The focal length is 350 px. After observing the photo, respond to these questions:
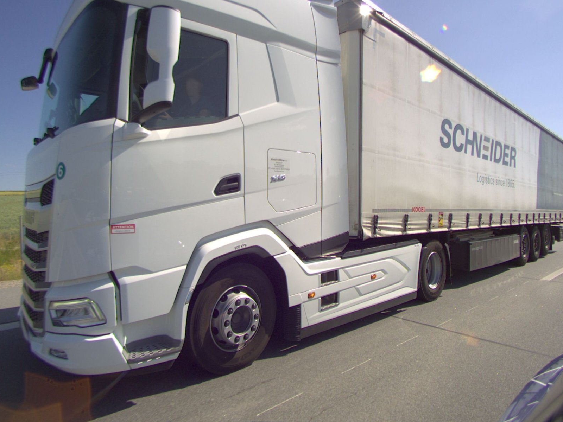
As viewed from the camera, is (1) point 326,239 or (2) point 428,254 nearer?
(1) point 326,239

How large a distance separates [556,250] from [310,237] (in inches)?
527

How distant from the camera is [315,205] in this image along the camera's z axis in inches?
153

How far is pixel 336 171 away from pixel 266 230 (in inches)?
47.7

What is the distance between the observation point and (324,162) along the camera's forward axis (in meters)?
3.99

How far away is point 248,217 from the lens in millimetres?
3268

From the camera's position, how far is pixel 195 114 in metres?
2.88

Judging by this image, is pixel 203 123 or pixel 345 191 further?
pixel 345 191

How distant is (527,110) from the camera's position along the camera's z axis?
9.46m

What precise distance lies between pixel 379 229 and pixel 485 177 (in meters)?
4.14

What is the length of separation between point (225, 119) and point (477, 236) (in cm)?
715

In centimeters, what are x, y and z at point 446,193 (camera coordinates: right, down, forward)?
(278, -28, 609)

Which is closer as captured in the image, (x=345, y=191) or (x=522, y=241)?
(x=345, y=191)

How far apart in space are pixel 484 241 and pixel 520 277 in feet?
4.24

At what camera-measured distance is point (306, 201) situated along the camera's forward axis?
377 cm

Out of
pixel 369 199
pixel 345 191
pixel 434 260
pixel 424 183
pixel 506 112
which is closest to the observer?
pixel 345 191

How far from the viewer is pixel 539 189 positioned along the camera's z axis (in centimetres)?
1047

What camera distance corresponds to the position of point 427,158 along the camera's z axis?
5522 mm

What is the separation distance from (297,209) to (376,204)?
143cm

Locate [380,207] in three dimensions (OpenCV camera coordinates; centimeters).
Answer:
(130, -4, 467)

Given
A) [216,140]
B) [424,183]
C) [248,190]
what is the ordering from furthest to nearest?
[424,183]
[248,190]
[216,140]

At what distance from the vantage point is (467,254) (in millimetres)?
7300

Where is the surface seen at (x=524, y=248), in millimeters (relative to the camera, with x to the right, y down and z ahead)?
(6462, 950, 9729)
